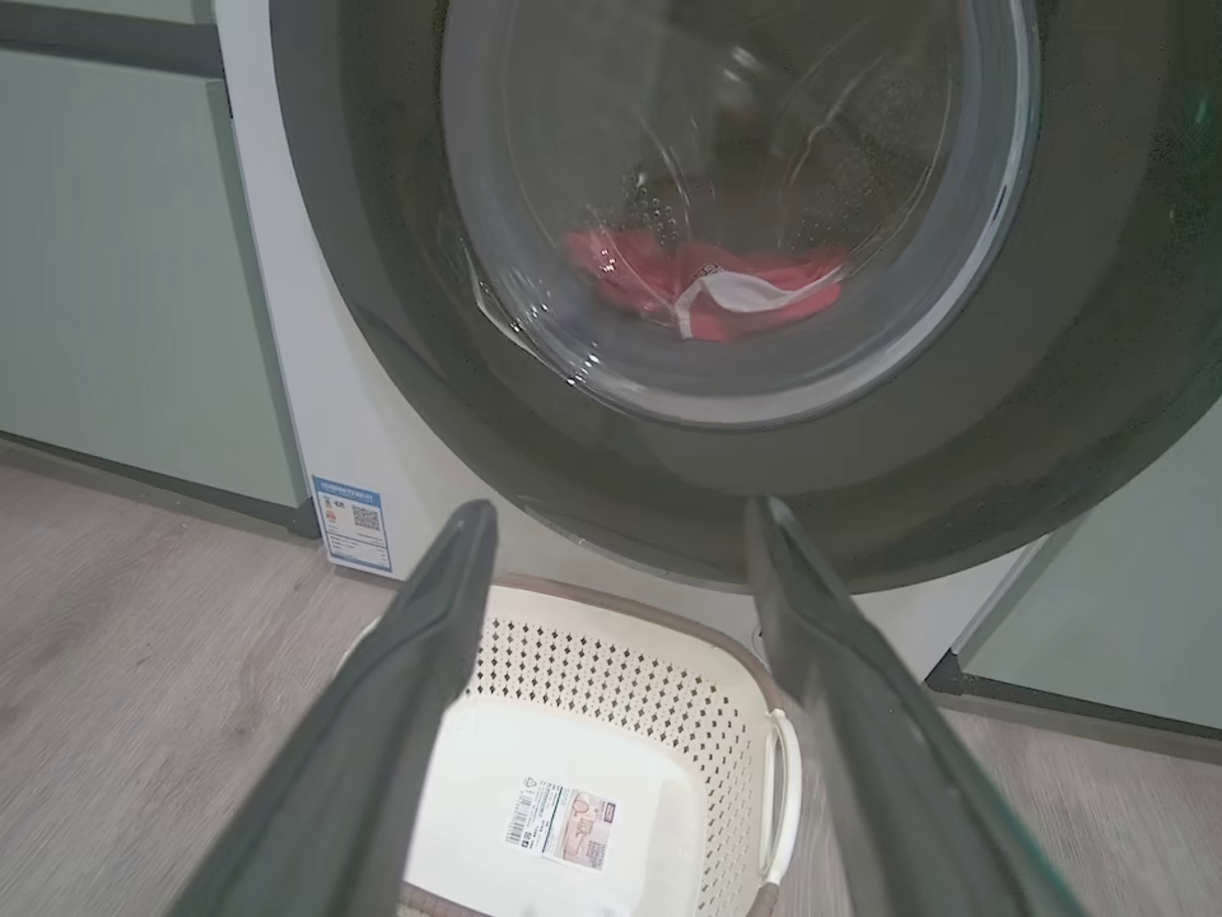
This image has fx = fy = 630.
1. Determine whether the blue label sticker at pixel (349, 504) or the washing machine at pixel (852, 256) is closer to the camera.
The washing machine.
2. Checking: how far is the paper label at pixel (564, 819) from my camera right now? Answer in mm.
Approximately 531 millimetres.
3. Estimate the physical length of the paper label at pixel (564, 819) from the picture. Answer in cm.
Approximately 8.4 centimetres.
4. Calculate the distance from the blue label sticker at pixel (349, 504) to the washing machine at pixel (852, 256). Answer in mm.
Approximately 501 millimetres.
